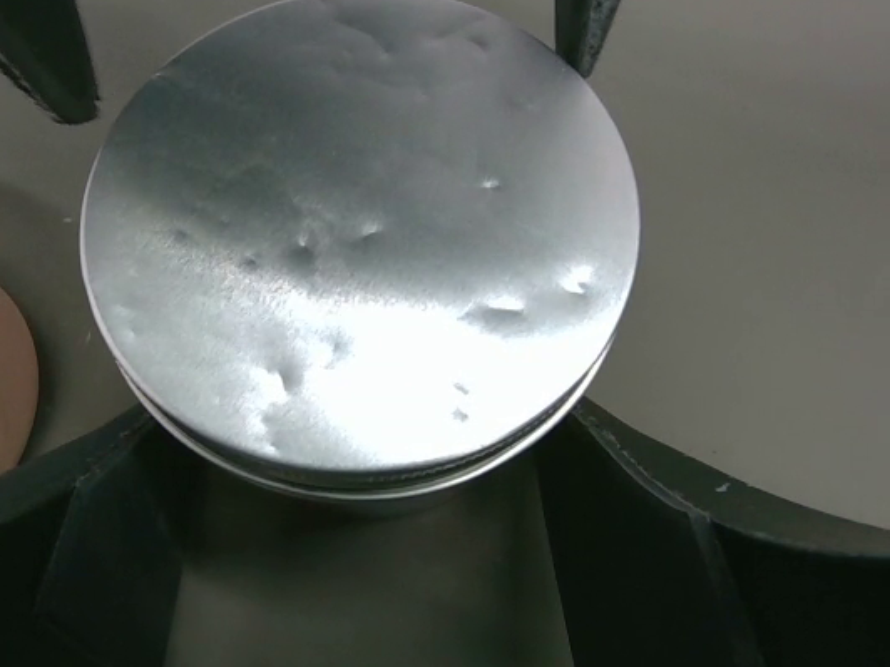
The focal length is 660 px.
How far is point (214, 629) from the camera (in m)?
0.136
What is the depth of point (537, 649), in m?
0.133
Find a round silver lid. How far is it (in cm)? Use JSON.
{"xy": [360, 229], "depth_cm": 9.1}
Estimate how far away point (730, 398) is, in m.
0.151
